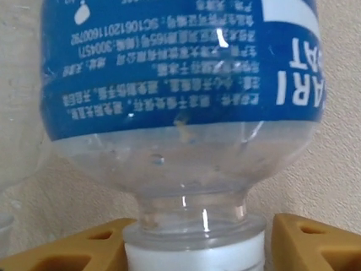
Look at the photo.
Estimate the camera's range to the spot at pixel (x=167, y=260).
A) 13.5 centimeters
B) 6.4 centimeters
B)
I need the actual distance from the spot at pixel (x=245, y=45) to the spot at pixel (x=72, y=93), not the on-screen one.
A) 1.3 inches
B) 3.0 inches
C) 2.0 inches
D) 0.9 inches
A)
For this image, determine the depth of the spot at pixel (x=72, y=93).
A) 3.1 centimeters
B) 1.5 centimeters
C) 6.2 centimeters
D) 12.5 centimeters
C)
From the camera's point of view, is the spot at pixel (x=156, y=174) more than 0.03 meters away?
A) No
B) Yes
B)
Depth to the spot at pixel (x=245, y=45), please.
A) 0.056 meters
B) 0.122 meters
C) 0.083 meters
A)
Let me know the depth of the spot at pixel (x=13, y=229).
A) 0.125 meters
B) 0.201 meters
A)
